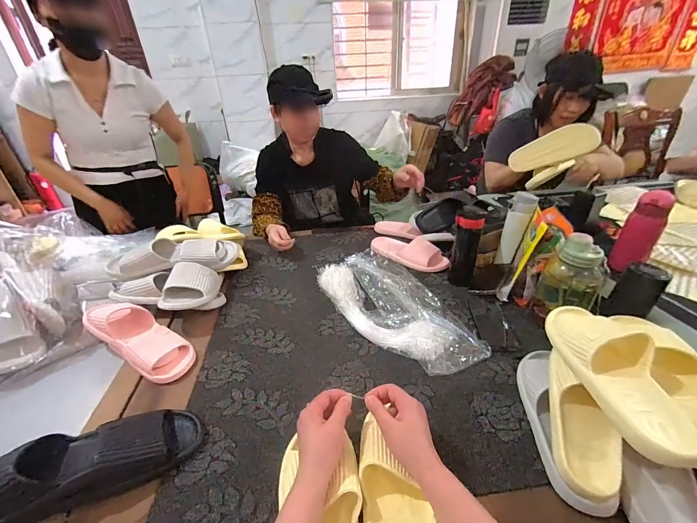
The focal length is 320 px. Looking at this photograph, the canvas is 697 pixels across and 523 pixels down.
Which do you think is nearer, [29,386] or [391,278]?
[29,386]

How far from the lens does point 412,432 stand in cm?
42.2

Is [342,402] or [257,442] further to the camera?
[257,442]

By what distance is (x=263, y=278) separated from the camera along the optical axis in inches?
36.49

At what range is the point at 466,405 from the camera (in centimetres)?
56.6

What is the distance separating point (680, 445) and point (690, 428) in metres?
0.038

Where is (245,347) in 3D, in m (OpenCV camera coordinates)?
(-0.226, 0.189, 0.694)

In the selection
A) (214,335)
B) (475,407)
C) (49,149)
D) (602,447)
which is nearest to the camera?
(602,447)

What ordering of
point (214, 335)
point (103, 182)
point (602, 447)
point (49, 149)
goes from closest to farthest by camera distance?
point (602, 447) → point (214, 335) → point (49, 149) → point (103, 182)

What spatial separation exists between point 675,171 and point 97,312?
244.6 cm

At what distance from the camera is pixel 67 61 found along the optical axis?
3.107 ft

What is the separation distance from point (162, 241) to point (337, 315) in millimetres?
517

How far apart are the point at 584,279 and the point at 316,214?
0.922 meters

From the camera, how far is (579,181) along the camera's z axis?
1.159 m

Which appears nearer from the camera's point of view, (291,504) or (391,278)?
(291,504)

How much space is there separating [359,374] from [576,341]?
14.54 inches

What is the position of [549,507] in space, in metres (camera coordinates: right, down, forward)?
(0.275, 0.336, 0.431)

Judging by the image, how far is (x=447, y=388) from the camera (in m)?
0.595

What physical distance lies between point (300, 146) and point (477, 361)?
948 mm

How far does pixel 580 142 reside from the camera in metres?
0.996

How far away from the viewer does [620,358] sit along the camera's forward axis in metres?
0.479

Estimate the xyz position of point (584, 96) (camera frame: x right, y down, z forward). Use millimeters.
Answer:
(845, -591, 1131)

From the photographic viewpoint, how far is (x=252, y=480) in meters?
0.467
